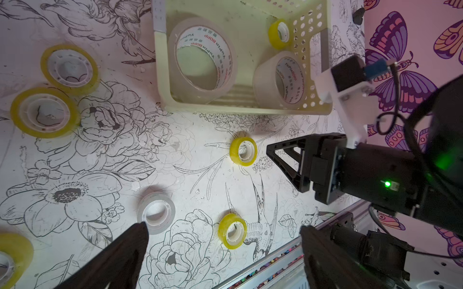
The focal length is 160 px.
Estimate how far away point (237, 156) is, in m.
0.272
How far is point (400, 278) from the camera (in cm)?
29.5
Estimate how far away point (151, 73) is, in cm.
22.2
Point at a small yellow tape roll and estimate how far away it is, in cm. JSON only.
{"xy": [232, 225], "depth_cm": 28.8}
